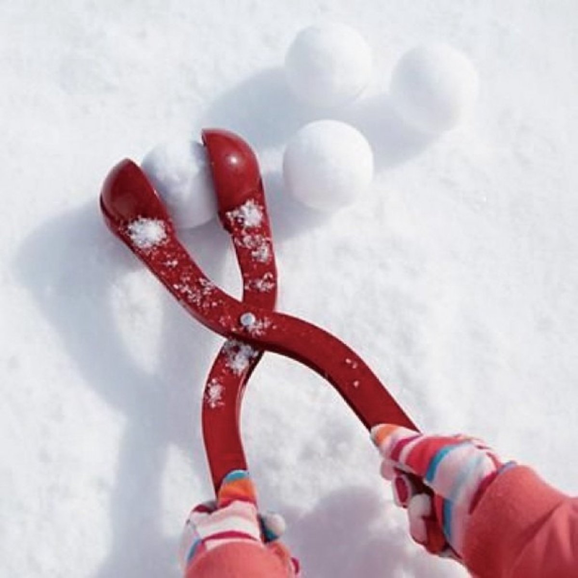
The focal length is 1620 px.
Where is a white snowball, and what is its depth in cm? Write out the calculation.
Position in the image: (327, 165)
Endpoints: (289, 191), (364, 138)
Apparent span = √((364 - 289)² + (191 - 138)²) = 92 px
True span ≈ 7.1 cm
Distance = focal length × true span / apparent span = 1620 × 7.1 / 92 = 125.0 cm
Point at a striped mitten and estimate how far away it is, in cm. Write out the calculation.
Position in the image: (436, 481)
Endpoints: (398, 426), (460, 558)
Apparent span = √((460 - 398)² + (558 - 426)²) = 146 px
True span ≈ 10.1 cm
Distance = focal length × true span / apparent span = 1620 × 10.1 / 146 = 112.1 cm
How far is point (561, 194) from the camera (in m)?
1.327
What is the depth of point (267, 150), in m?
1.339
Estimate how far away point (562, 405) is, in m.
1.238
